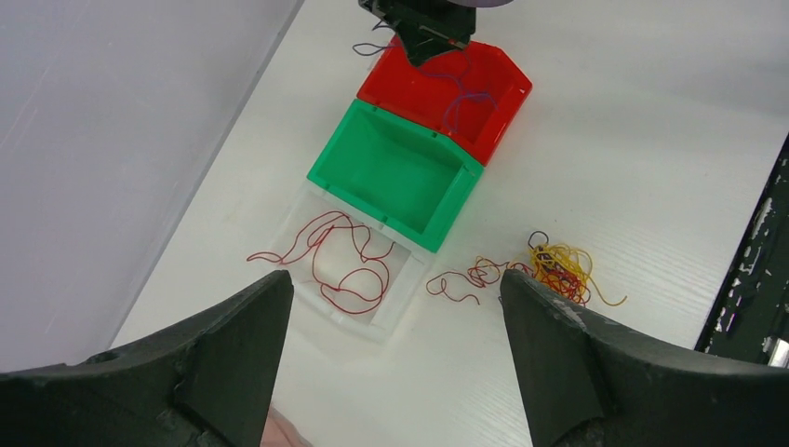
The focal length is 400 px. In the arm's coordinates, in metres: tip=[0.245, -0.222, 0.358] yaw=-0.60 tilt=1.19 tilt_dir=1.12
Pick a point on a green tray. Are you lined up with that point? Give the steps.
Green tray: pixel (390, 167)
Where the gripper would land if lowered straight down: (501, 319)
Offset right in the image ≈ -0.134 m
Offset up in the image ≈ 0.208 m
Image right, in the arm's axes = (cos(yaw), sin(yaw)) = (cos(-0.60), sin(-0.60)) = (0.825, -0.565)
Image up, in the arm's axes = (-sin(yaw), cos(yaw)) = (0.565, 0.825)
Move = offset right × image right + offset up × image up = -0.134 × (0.825, -0.565) + 0.208 × (0.565, 0.825) = (0.007, 0.247) m
Goal = tip + move = (0.245, -0.222) + (0.007, 0.247) = (0.252, 0.025) m
Length of the move = √(0.007² + 0.247²) = 0.247 m
Lined up (within 0.02 m)? 0.247 ≥ 0.02, so no
